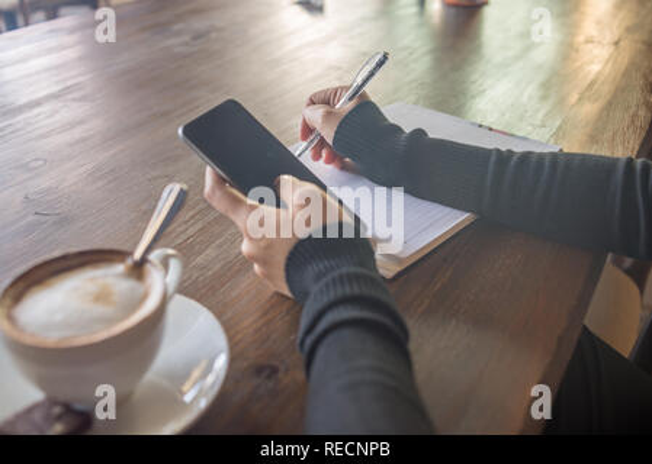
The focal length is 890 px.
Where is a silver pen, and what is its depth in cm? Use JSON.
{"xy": [352, 92], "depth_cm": 84.4}
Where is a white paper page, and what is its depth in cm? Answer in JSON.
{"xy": [416, 208], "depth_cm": 76.7}
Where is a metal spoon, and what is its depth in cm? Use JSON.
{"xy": [159, 221], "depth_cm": 60.6}
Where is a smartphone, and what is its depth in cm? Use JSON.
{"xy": [241, 148], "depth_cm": 71.5}
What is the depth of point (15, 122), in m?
0.954
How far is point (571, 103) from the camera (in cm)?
101.0
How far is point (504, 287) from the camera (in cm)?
68.4
